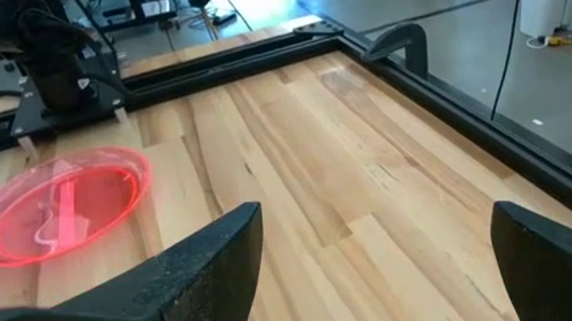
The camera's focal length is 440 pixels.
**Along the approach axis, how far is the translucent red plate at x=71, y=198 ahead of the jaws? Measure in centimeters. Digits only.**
27.0

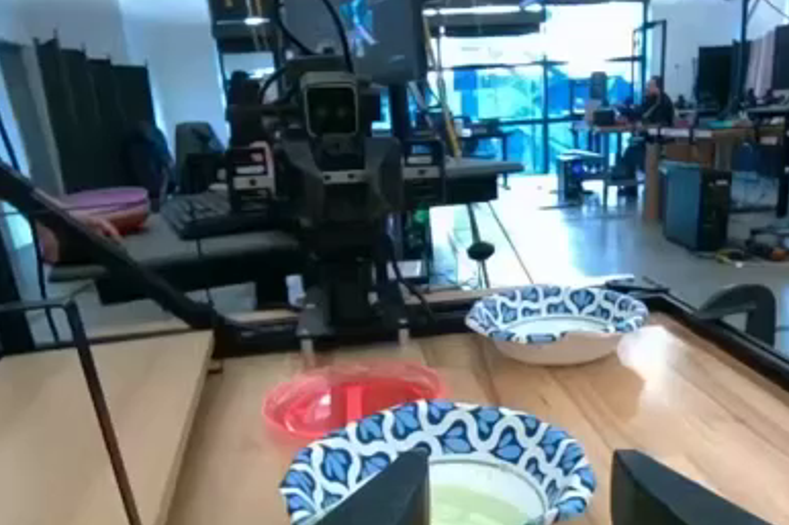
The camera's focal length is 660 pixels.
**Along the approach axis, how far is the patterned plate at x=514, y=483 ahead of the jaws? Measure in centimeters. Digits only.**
28.4

